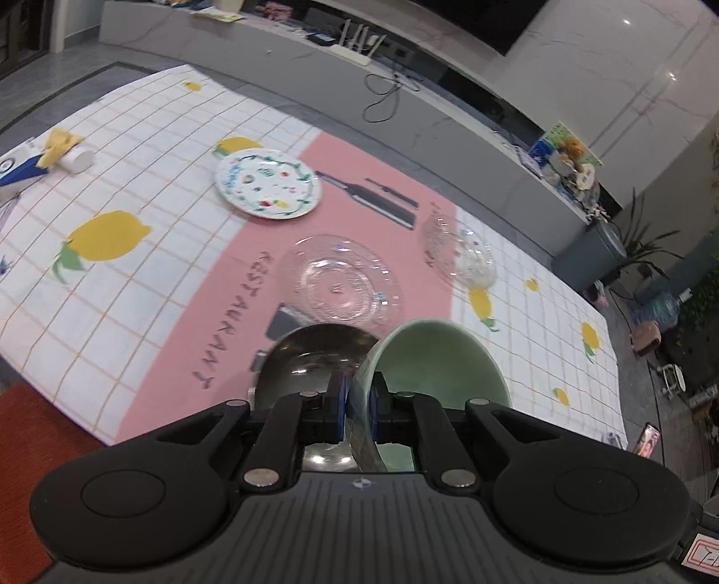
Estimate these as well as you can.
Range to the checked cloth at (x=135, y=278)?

Maybe 28 cm.

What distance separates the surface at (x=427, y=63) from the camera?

133 cm from the camera.

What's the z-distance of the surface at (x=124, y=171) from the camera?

Estimated at 34 cm.

